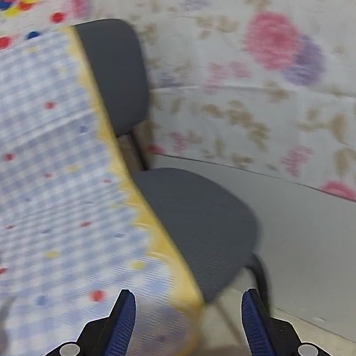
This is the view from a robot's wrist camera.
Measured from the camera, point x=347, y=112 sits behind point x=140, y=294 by 5.2 inches.
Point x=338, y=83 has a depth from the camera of 15.0 inches.
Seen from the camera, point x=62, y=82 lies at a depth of 19.9 inches.
